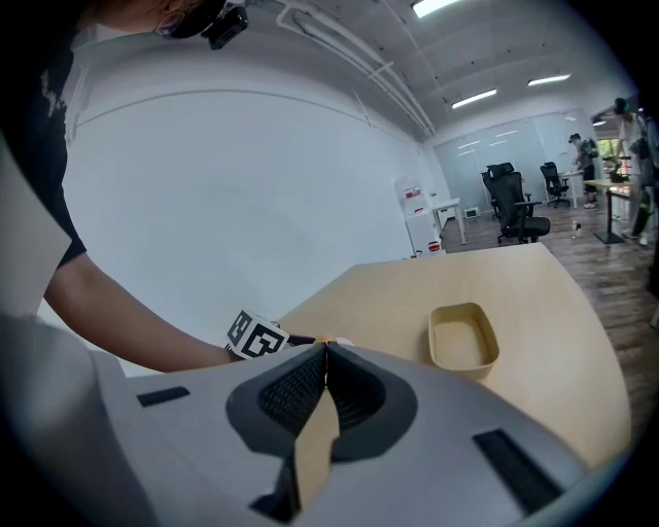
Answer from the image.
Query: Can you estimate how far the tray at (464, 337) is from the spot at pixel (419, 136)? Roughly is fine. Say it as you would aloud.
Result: five hundred five centimetres
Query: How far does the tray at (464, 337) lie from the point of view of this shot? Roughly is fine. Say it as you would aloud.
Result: twenty-three centimetres
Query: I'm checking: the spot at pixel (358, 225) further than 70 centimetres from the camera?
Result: yes
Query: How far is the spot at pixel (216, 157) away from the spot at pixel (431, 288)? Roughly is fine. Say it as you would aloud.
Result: one hundred one centimetres
